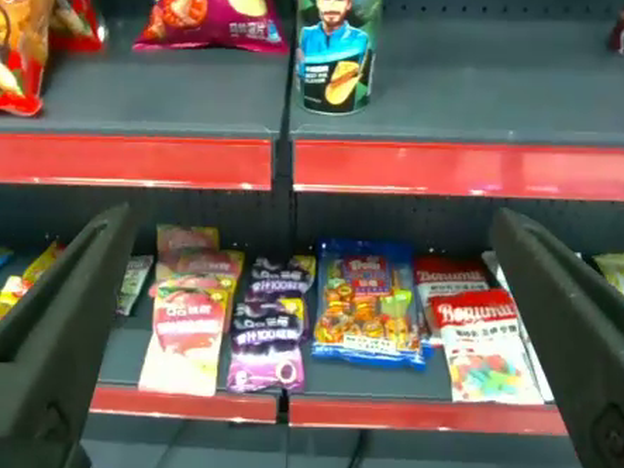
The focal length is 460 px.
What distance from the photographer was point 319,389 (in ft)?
2.134

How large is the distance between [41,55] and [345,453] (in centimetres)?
83.7

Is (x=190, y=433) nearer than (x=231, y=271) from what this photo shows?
No

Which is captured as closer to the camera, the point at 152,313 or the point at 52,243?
the point at 152,313

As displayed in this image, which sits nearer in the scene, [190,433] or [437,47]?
[437,47]

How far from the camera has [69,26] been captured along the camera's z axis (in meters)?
0.495

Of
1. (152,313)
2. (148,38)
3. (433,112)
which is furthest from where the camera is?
(152,313)

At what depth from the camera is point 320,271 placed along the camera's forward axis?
2.518 ft

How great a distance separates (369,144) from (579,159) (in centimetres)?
16.2

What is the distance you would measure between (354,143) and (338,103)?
45 mm

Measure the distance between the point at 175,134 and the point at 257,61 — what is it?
16.6cm

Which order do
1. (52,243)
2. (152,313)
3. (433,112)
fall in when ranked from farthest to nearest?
(52,243)
(152,313)
(433,112)

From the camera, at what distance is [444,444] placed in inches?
36.79

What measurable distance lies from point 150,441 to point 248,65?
751 mm

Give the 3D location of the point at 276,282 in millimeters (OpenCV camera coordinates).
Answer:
(-60, 81, 769)

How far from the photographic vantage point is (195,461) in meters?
0.876

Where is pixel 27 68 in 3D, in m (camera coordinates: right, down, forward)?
(-0.253, -0.147, 0.399)

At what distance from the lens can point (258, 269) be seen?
79.1 cm

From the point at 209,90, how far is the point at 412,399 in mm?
485

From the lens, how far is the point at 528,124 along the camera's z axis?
15.38 inches

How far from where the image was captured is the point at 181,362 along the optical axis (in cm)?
65.5

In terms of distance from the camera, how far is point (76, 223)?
32.91 inches

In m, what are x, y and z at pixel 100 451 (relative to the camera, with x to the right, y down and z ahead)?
(-0.414, 0.426, 0.876)
